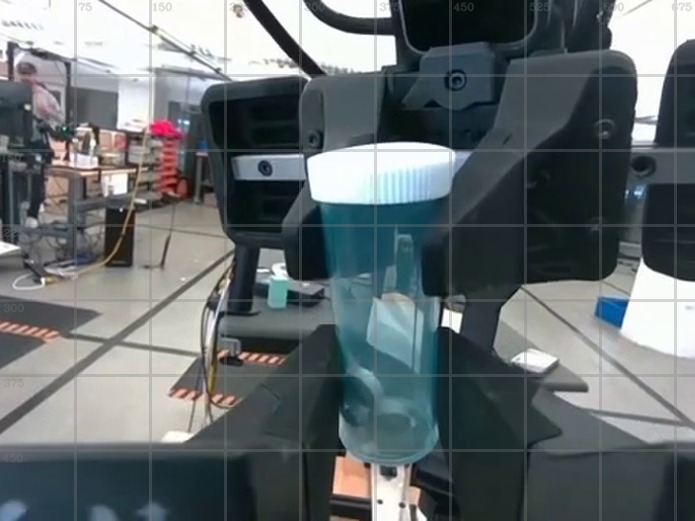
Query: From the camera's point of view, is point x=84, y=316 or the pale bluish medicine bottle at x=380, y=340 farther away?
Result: Point x=84, y=316
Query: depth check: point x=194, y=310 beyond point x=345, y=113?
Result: Yes
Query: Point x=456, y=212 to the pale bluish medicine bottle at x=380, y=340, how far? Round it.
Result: 0.03 meters
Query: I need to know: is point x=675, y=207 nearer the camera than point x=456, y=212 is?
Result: No
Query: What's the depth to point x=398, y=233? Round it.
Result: 0.08 meters
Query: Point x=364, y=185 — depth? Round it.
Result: 0.08 meters
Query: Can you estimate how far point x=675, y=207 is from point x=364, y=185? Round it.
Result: 0.11 meters
